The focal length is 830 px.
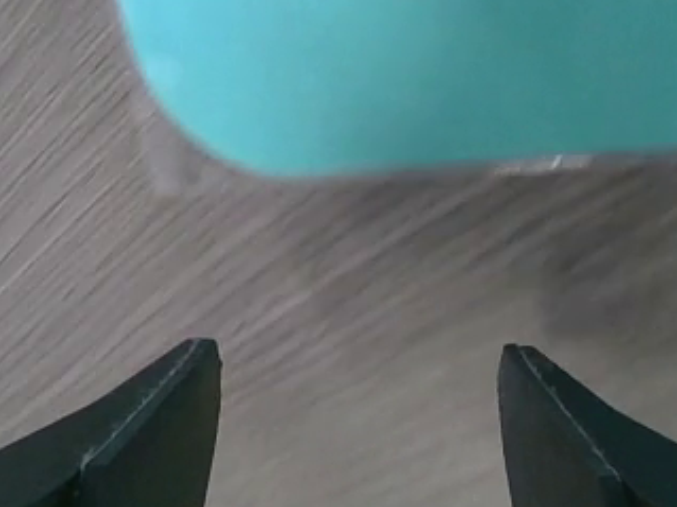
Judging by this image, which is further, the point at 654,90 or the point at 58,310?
the point at 58,310

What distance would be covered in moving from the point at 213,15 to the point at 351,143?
3.9 cm

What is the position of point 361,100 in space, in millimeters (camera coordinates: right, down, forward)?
(5, -29, 160)

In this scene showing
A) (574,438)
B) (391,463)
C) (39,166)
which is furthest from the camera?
(39,166)

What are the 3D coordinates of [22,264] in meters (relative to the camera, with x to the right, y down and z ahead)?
(-0.085, 0.003, 0.226)

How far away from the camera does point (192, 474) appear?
12.7cm

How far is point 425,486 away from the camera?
18.5 centimetres

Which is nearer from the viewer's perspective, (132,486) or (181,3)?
(132,486)

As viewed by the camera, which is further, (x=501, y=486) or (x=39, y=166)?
(x=39, y=166)

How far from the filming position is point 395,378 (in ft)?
0.587

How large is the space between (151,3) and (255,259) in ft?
0.193

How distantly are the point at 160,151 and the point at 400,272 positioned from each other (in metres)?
0.062

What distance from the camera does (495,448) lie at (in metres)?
0.173

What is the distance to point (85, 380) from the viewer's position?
0.752 feet

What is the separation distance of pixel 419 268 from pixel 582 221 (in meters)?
0.035

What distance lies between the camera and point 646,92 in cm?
13.4

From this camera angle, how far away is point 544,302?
15.6 cm

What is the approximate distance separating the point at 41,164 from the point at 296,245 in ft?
0.243

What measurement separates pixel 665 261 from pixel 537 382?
0.136 feet

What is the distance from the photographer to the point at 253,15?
16.5cm

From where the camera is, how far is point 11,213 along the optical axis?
0.725 feet

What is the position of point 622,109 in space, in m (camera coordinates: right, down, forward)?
(0.047, -0.024, 0.137)

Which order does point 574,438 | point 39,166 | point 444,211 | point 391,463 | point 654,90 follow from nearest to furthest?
point 574,438, point 654,90, point 444,211, point 391,463, point 39,166
